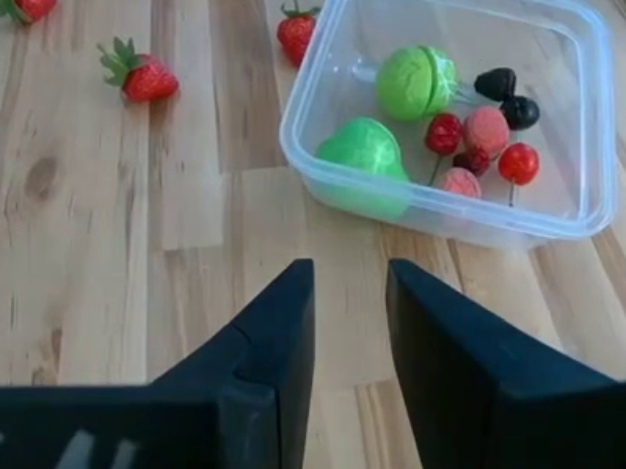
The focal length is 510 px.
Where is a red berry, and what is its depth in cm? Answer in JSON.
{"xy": [521, 159], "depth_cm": 31.0}
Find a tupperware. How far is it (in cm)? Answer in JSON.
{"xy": [399, 3], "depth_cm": 35.5}
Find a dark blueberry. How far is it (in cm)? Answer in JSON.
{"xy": [496, 82], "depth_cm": 33.7}
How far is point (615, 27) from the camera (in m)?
0.403
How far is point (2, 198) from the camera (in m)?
0.296
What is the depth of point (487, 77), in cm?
34.3
